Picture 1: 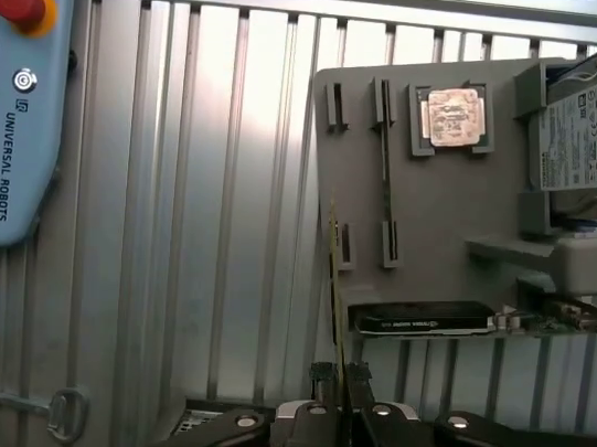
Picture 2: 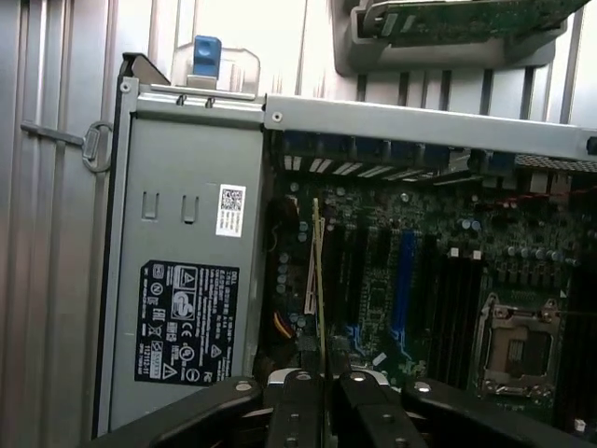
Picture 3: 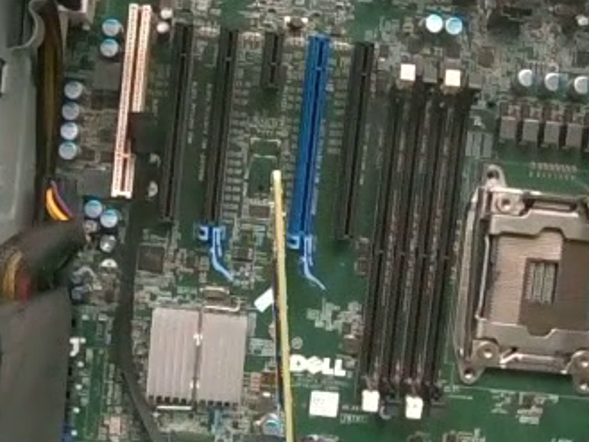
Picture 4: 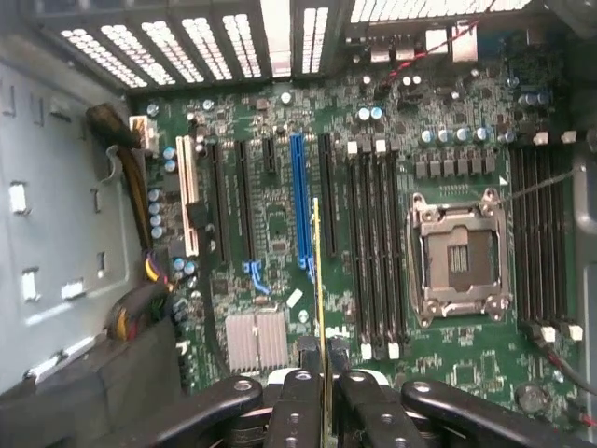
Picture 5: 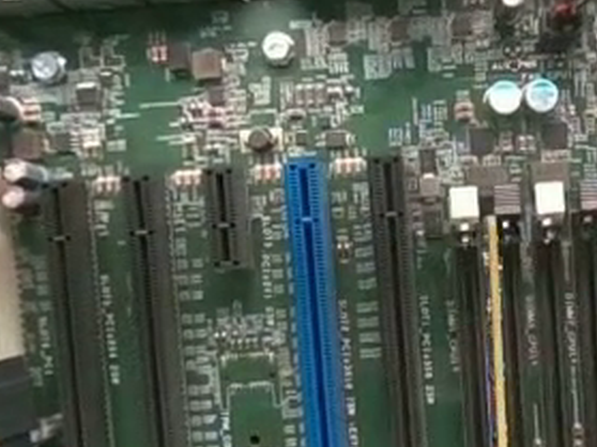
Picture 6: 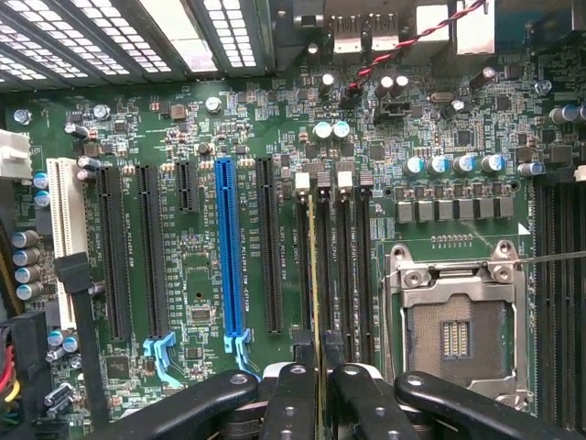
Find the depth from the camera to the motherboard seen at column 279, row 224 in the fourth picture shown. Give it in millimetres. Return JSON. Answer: {"value_mm": 278}
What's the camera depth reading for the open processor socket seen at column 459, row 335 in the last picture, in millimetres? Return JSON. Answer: {"value_mm": 189}
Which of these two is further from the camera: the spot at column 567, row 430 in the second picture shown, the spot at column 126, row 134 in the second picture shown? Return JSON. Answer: {"value": "spot at column 567, row 430 in the second picture shown"}
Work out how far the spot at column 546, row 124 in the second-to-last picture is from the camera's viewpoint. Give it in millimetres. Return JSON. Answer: {"value_mm": 207}
